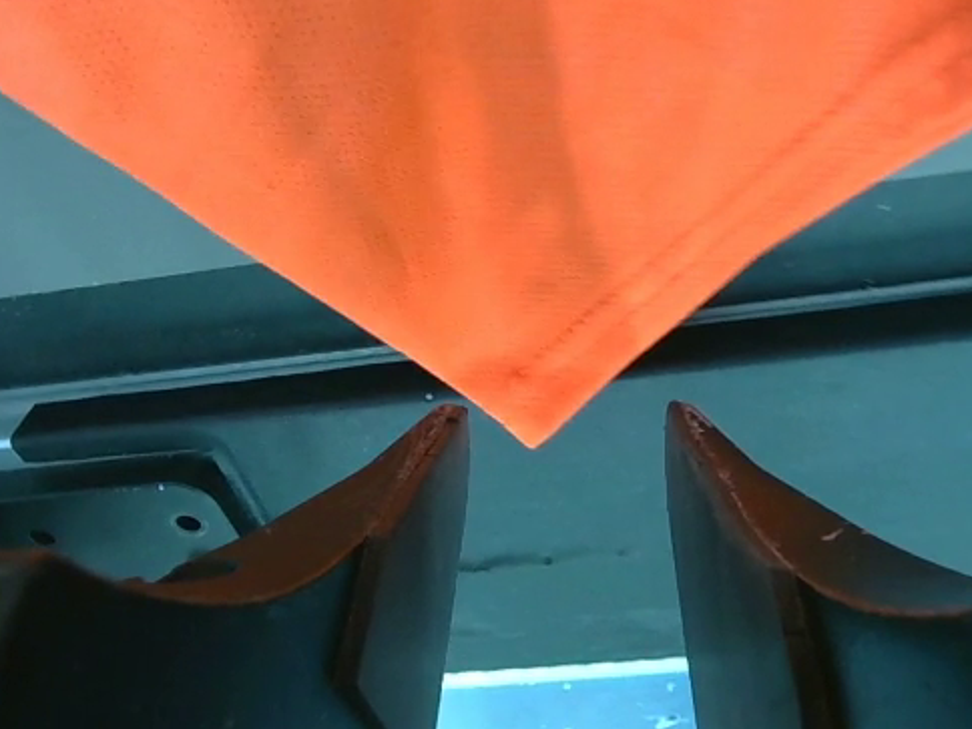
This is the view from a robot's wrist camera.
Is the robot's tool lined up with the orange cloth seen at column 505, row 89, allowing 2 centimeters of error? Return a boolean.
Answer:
False
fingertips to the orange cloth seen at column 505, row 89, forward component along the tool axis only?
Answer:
The orange cloth seen at column 505, row 89 is 0.036 meters ahead.
